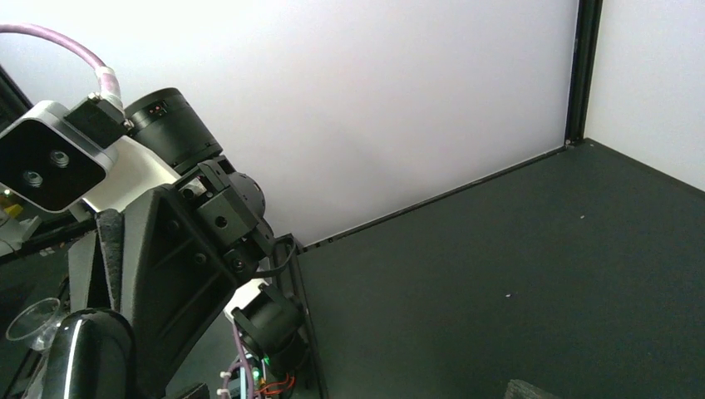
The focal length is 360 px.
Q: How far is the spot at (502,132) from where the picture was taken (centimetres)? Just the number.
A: 82.2
